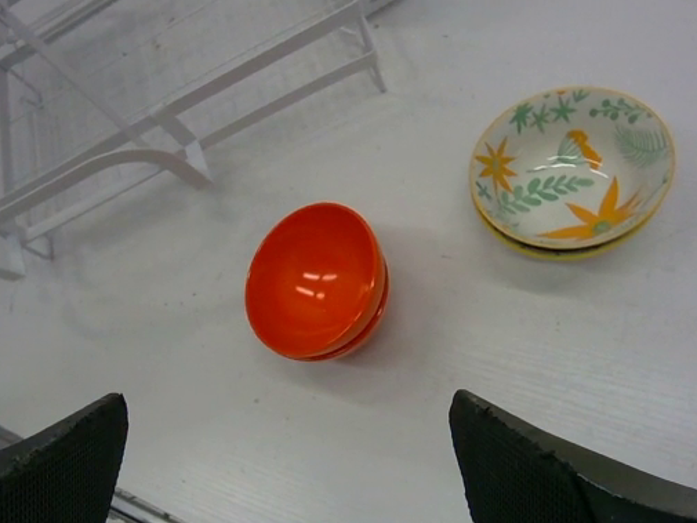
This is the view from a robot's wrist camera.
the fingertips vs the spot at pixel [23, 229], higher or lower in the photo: lower
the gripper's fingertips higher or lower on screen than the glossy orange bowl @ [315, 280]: lower
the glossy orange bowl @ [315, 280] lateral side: right
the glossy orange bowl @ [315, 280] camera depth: 16in
